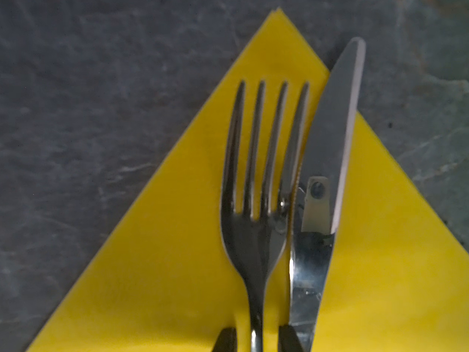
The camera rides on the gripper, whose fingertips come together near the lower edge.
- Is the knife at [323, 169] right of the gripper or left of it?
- right
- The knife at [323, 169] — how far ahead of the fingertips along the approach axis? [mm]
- 14 millimetres
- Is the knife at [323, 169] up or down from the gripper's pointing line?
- up
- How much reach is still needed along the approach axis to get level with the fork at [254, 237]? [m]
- 0.007 metres
